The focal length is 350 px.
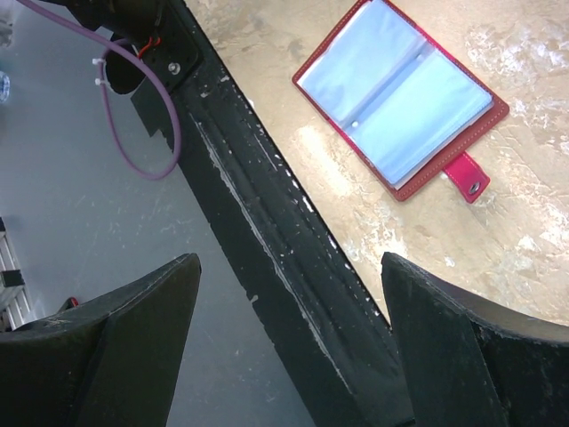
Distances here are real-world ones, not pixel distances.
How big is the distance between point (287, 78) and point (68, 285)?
43.9cm

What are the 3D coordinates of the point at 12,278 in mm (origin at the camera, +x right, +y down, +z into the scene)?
(-460, 99, 571)

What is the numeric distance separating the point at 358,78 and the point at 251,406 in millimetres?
334

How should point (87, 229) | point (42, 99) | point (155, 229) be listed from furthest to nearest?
point (42, 99), point (87, 229), point (155, 229)

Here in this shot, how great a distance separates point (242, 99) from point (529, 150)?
0.262 metres

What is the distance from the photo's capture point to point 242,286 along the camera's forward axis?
36.3 cm

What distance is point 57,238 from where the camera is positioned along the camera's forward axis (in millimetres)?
527

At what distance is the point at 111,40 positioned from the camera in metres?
0.456

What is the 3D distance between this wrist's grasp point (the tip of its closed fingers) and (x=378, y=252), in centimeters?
17.0

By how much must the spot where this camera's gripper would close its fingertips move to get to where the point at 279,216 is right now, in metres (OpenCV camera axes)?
(-0.010, -0.020, 0.195)

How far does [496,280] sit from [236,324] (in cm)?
24.5

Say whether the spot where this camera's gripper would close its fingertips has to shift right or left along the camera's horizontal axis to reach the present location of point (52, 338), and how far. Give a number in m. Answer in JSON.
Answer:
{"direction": "left", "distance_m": 0.040}

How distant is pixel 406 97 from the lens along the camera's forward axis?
0.278 meters

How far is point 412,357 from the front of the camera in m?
0.111

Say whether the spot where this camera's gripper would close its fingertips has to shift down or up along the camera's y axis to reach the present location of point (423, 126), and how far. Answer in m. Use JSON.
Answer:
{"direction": "up", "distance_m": 0.090}

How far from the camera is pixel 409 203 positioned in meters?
0.289

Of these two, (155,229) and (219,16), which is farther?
(155,229)

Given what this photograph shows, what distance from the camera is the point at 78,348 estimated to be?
0.217ft

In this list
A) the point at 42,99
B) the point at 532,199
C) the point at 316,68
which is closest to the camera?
the point at 532,199

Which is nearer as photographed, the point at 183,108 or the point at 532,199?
the point at 532,199

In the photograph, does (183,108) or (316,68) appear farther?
(183,108)

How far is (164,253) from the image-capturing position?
41.7cm

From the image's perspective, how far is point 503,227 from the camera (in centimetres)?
25.6

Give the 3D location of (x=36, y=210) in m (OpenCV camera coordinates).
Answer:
(-0.408, -0.014, 0.554)

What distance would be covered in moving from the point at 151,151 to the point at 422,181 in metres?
0.316

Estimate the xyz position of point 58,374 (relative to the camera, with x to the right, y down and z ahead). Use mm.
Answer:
(-41, 27, 60)

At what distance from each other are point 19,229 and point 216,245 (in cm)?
42.9
